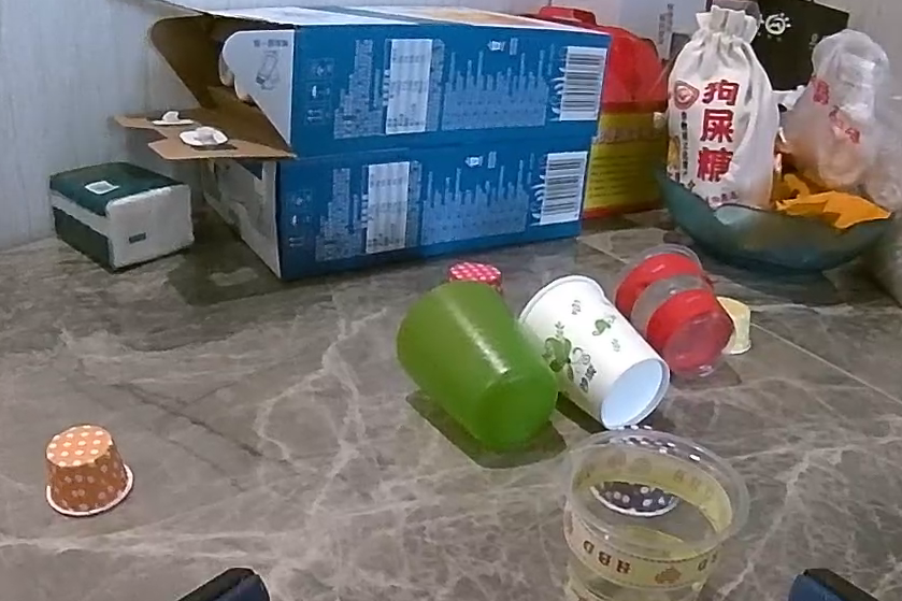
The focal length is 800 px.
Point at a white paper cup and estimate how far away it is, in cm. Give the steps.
Position in the image: (598, 352)
Opposite edges: (538, 290), (647, 417)
Size in the image = sqrt((647 - 538)^2 + (417 - 290)^2) = 167 px
True size ≈ 10.2 cm
Depth = focal length * true size / size in the image = 800 * 10.2 / 167 = 48.9 cm
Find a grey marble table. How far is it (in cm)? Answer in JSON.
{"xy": [270, 448], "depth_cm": 42.8}
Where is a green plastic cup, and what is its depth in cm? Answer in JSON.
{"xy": [480, 368], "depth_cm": 42.9}
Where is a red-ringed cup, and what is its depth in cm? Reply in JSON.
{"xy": [678, 319], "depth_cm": 52.1}
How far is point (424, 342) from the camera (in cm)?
45.1
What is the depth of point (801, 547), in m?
0.395
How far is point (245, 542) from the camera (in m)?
0.361
